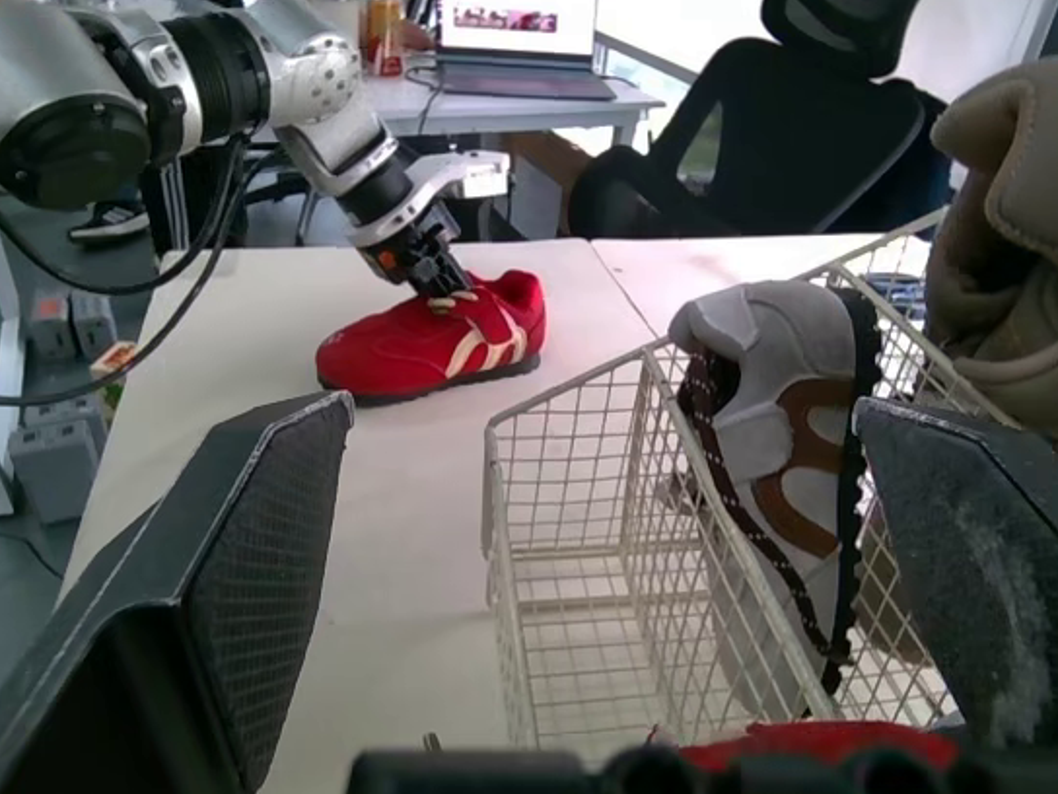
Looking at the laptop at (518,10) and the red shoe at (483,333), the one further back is the laptop.
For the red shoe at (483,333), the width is 6.3 cm.
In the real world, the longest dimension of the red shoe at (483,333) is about 16.1 cm.
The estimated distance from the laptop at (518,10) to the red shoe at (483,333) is 127.2 cm.
